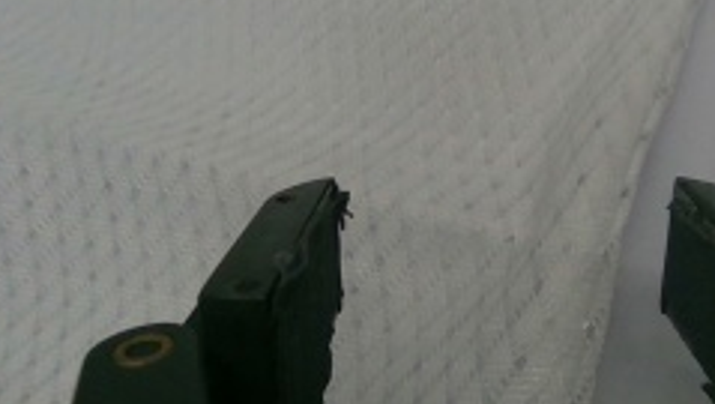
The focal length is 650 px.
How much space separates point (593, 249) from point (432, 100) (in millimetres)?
52

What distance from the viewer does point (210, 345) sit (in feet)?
0.242

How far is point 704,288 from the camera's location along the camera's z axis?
0.268 ft

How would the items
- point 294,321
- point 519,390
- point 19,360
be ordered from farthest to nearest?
1. point 19,360
2. point 519,390
3. point 294,321

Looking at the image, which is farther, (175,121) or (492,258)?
(175,121)

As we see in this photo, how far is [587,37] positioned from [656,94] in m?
0.022

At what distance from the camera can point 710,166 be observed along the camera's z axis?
138 mm

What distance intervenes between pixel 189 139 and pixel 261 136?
0.018 meters

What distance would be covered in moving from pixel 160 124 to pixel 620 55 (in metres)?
0.114

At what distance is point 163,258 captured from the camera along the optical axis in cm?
15.7

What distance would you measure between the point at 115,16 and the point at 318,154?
76 mm

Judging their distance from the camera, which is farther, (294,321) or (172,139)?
(172,139)

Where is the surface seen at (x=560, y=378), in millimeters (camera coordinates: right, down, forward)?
(41, 35, 126)

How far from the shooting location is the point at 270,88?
0.167 metres

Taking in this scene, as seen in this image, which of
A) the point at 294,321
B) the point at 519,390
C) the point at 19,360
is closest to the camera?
the point at 294,321

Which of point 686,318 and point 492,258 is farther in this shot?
point 492,258

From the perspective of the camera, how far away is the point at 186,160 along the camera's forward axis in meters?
0.164

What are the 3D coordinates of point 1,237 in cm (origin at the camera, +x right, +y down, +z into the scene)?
(-8.4, 0.9, 16.9)

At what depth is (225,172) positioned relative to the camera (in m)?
0.160

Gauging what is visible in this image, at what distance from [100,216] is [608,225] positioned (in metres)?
0.118

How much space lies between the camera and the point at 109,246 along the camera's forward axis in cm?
16.1

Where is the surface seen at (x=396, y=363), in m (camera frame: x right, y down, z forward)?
(0.008, 0.033, 0.133)

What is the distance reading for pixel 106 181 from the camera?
0.166 m
